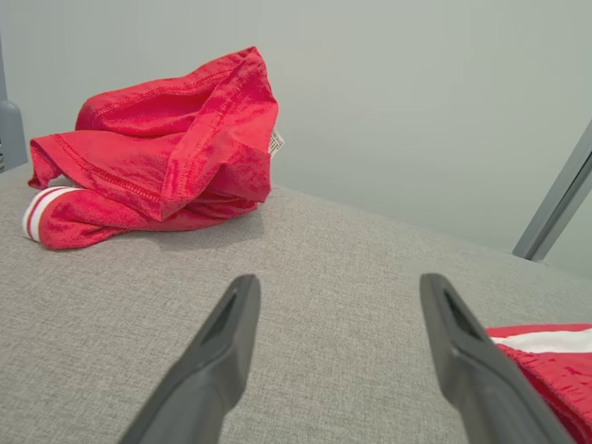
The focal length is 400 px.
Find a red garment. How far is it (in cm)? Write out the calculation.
Position in the image: (164, 150)
Edge pixels: (36, 196), (273, 123)
Apparent span = √((273 - 36)² + (196 - 123)²) = 248 px
Real span ≈ 16.7 cm
Distance from the camera = focal length · real span / apparent span = 400 · 16.7 / 248 = 26.9 cm
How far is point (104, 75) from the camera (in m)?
0.660
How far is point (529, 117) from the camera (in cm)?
63.2
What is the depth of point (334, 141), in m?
0.681
